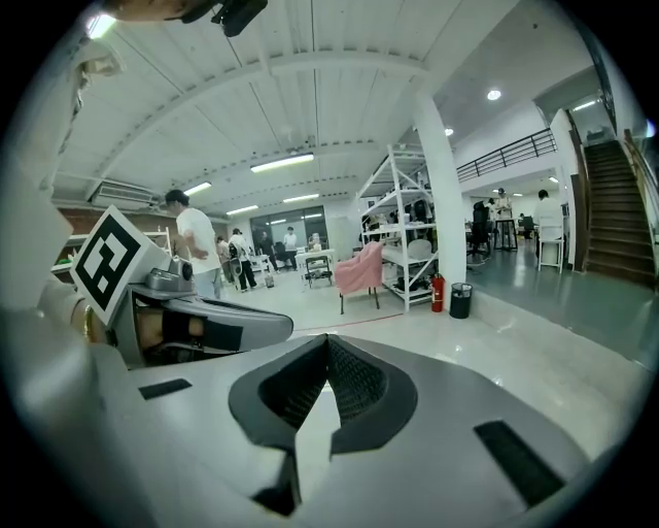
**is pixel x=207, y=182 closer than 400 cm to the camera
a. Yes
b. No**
a

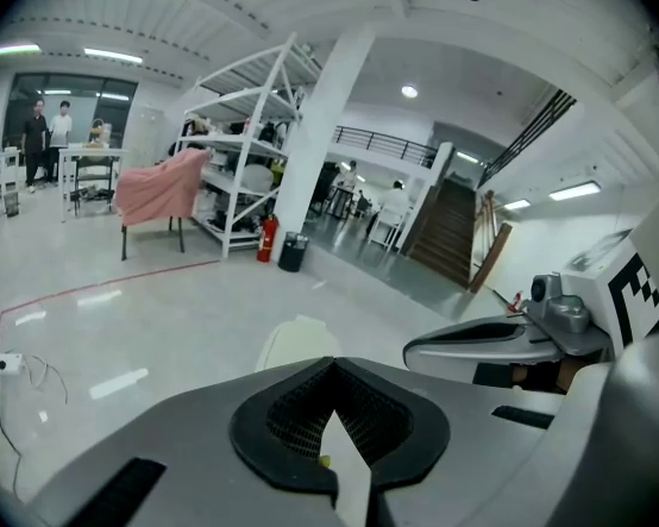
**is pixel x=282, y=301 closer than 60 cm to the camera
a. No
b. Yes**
a

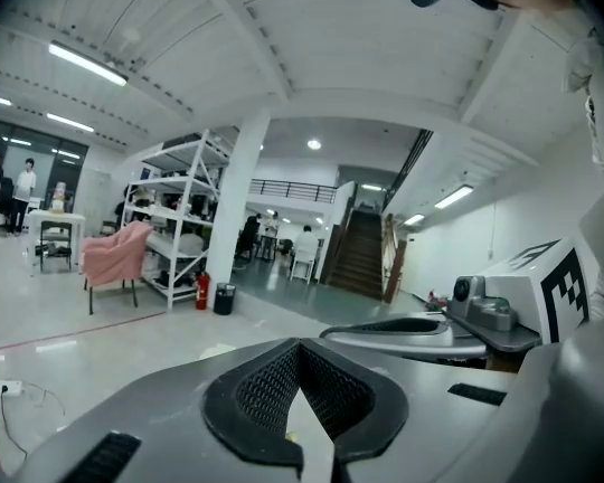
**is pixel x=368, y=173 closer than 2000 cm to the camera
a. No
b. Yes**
b

